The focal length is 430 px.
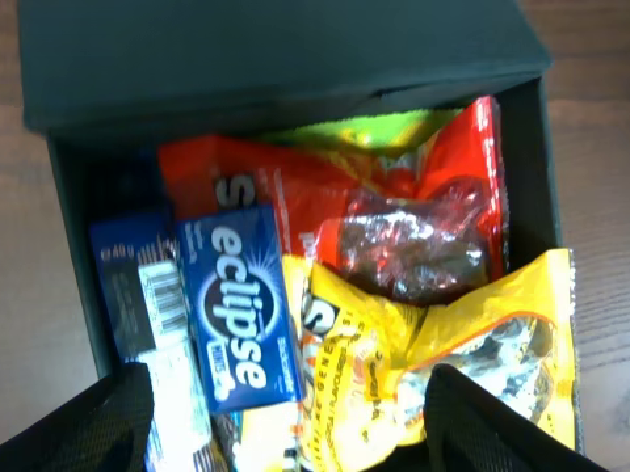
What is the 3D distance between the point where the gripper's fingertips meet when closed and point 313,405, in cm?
8.3

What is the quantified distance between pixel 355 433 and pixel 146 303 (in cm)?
10.1

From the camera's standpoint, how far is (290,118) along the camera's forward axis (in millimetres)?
179

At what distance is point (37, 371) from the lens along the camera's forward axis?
19.8cm

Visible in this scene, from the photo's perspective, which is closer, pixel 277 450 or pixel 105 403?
pixel 105 403

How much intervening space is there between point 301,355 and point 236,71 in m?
0.11

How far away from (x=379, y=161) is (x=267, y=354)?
10.8 cm

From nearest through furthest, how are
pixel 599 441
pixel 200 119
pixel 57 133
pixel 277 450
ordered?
pixel 57 133
pixel 200 119
pixel 277 450
pixel 599 441

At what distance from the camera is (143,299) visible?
152 mm

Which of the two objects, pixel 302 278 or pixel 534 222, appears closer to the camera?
pixel 302 278

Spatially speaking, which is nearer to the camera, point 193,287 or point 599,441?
point 193,287

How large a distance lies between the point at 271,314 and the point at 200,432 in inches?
2.08

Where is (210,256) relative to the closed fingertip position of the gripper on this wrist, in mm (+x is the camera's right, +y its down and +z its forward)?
(-32, -26, 64)

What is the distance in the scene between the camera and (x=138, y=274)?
152 millimetres

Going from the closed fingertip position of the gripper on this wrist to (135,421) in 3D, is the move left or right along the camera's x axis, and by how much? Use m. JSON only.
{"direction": "left", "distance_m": 0.030}

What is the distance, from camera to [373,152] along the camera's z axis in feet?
0.71

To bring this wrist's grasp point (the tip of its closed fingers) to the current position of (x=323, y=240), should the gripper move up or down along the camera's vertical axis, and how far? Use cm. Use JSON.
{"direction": "up", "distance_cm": 3.2}

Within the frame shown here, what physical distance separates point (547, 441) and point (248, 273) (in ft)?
0.38

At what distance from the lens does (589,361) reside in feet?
1.02

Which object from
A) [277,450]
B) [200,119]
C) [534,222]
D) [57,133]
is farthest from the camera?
[534,222]

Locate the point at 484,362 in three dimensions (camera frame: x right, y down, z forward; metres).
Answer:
(0.072, 0.054, 0.185)

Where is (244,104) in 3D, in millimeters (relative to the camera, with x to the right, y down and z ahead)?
(-25, -47, 151)

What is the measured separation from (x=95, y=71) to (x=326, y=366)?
136mm

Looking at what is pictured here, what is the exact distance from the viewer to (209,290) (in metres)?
0.16

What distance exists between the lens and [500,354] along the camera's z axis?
7.30 inches

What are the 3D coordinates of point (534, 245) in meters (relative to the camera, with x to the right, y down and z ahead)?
(0.102, 0.005, 0.205)

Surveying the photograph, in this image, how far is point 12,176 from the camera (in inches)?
7.49
